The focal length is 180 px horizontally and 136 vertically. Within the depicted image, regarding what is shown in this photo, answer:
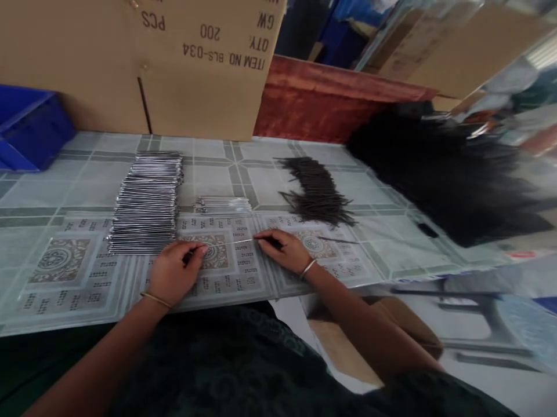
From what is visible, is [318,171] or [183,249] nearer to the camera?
[183,249]

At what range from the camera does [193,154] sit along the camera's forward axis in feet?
1.766

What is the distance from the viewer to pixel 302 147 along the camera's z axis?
2.598 ft

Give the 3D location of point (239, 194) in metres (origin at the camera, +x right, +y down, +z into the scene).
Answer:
(-0.107, -0.051, 0.492)

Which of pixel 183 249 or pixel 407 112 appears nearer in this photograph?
pixel 183 249

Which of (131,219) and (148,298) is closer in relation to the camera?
(148,298)

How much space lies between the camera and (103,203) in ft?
1.098

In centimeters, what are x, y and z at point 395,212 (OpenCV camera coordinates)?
(36.9, 1.8, 67.9)

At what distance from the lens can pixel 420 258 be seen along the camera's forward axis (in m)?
0.557

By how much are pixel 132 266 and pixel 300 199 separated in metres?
0.449

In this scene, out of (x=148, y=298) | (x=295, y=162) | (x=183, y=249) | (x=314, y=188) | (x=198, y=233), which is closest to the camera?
(x=148, y=298)

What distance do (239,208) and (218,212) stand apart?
0.053m

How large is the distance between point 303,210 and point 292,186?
0.123 m

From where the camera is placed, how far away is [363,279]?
17.35 inches

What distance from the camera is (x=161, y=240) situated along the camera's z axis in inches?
12.53

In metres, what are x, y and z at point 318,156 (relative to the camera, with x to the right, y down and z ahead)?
(0.155, -0.274, 0.787)

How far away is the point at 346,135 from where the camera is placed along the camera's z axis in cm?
86.0

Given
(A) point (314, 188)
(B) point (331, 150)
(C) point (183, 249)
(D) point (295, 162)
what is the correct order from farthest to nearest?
1. (B) point (331, 150)
2. (D) point (295, 162)
3. (A) point (314, 188)
4. (C) point (183, 249)

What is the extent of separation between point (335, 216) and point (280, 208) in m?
0.158

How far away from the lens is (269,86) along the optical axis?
0.573 metres

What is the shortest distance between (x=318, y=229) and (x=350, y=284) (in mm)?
167

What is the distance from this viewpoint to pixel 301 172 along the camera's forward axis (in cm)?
61.4

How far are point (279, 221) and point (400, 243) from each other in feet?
1.132
